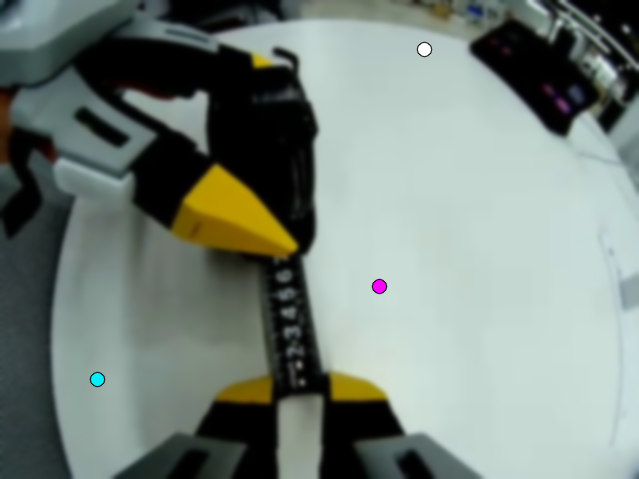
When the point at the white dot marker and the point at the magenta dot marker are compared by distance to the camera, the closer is the point at the magenta dot marker.
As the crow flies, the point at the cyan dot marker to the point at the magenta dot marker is 0.20 metres.
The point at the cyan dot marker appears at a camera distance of 0.11 metres.
